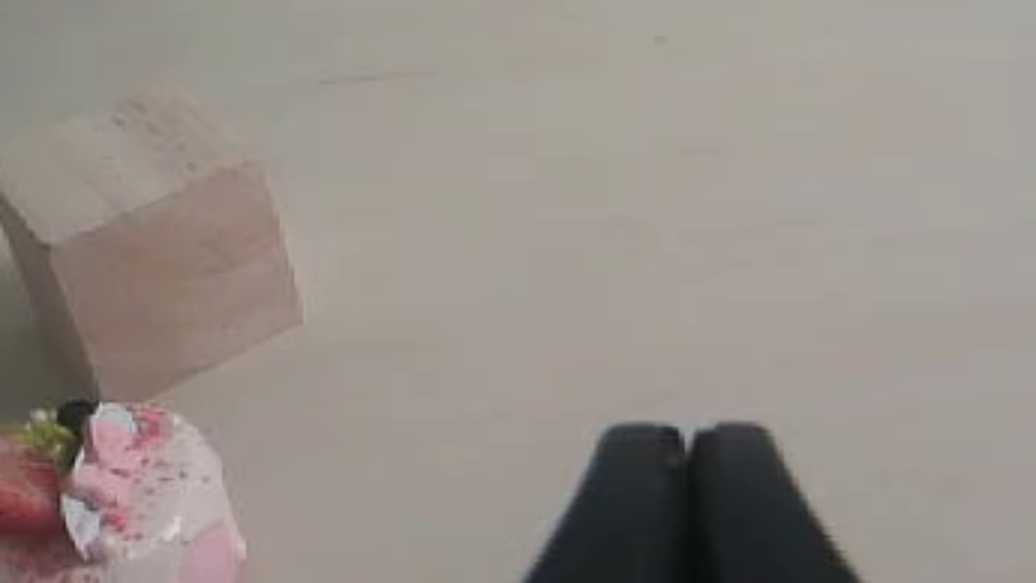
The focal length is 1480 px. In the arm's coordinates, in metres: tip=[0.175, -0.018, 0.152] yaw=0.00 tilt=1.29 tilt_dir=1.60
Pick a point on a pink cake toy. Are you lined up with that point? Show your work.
Pink cake toy: pixel (64, 557)
Spot straight below the gripper: below the image
Error right in the image ≈ -0.139 m
Error up in the image ≈ 0.121 m
Image right, in the arm's axes = (cos(yaw), sin(yaw)) = (cos(0.00), sin(0.00)) = (1.000, 0.000)
Image up, in the arm's axes = (-sin(yaw), cos(yaw)) = (0.000, 1.000)
Move = error right × image right + error up × image up = -0.139 × (1.000, 0.000) + 0.121 × (0.000, 1.000) = (-0.139, 0.121) m
New position = tip + move = (0.175, -0.018) + (-0.139, 0.121) = (0.036, 0.103) m
Distance to move = √((-0.139)² + 0.121²) = 0.184 m
Lined up (within 0.02 m)? 0.184 ≥ 0.02, so no
